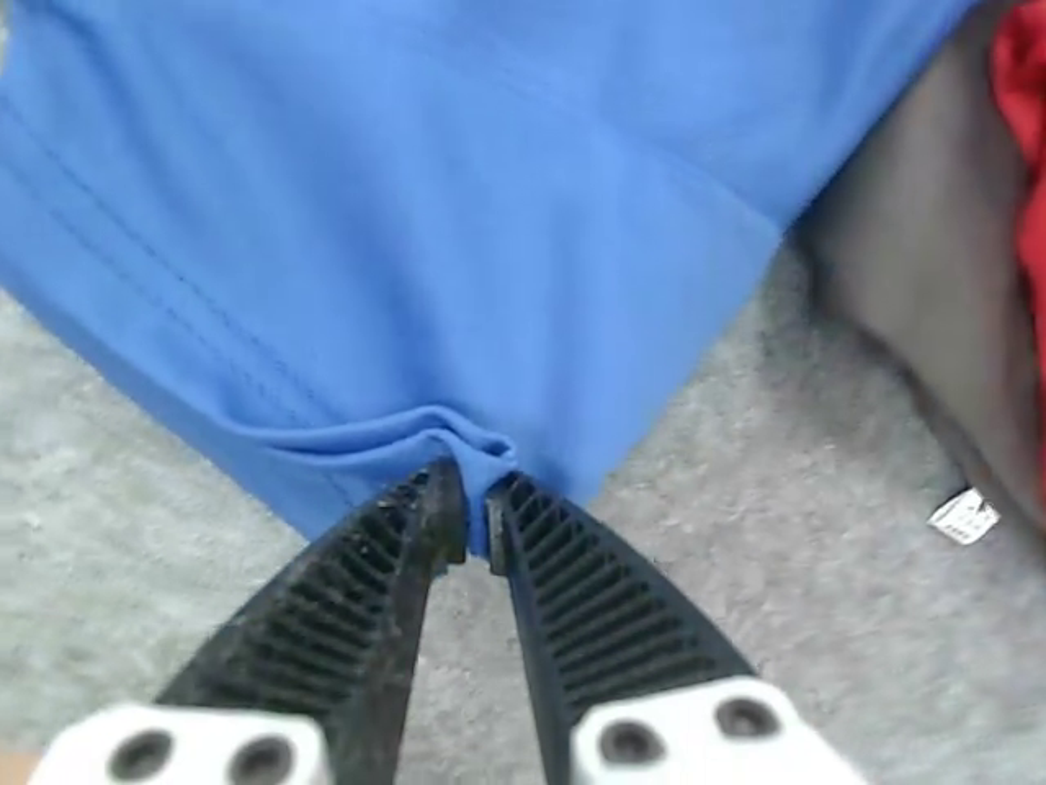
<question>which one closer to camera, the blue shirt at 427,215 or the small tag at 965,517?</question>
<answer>The blue shirt is nearer the lens.</answer>
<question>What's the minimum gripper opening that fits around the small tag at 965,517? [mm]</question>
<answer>14 mm wide.</answer>
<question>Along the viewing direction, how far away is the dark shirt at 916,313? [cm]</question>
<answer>The camera is 14.4 cm from the dark shirt at 916,313.</answer>
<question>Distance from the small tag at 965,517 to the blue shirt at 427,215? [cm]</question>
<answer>About 16.2 cm.</answer>
